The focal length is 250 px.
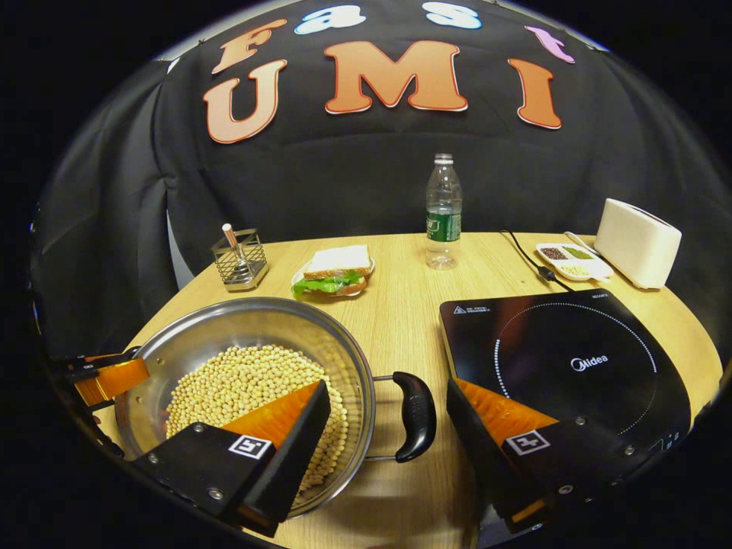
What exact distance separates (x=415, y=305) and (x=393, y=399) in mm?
177

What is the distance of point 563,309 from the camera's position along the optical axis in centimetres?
21.5

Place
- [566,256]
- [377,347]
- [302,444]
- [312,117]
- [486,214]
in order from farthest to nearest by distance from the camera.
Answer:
1. [486,214]
2. [312,117]
3. [566,256]
4. [377,347]
5. [302,444]

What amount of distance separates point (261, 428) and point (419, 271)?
40.9cm

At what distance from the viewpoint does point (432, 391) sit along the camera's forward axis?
21.3cm

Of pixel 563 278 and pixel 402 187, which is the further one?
pixel 402 187

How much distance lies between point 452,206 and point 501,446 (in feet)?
1.26

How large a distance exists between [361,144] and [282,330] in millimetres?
529

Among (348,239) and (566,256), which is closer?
(566,256)

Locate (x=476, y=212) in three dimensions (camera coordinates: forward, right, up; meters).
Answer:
(0.610, 0.304, 0.198)

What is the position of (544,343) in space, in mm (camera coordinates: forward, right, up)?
(180, 170, -75)

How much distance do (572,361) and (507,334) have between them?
0.08m

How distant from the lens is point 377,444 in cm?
16.9

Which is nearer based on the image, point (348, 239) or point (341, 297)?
point (341, 297)

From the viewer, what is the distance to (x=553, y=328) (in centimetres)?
19.4

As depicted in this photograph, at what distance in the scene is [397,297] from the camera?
383 millimetres

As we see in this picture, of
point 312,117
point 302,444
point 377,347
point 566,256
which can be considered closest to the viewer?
point 302,444

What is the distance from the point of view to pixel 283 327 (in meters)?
0.26

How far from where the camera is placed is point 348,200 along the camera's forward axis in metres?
0.63

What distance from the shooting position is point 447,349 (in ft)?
0.71

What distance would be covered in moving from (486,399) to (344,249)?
0.43 m

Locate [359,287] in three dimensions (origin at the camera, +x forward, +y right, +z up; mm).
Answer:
(393, -10, -23)

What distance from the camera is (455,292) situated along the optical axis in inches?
14.74
